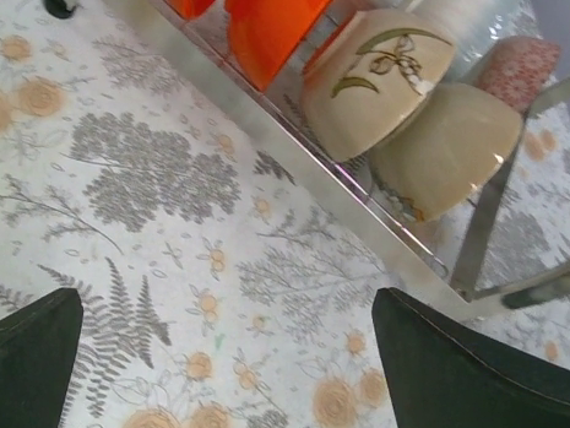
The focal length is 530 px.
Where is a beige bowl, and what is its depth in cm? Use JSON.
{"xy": [443, 156], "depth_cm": 33.7}
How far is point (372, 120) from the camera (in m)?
0.34
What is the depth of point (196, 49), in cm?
38.5
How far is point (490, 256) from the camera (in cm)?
54.0
